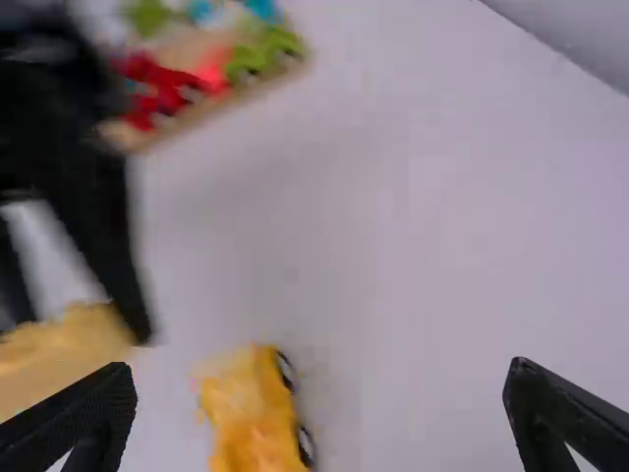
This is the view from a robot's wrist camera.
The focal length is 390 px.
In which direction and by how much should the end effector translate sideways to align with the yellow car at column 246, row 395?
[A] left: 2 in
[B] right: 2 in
A
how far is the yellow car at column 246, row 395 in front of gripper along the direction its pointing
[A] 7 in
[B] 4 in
B
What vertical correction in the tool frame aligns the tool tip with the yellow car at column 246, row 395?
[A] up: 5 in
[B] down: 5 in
B
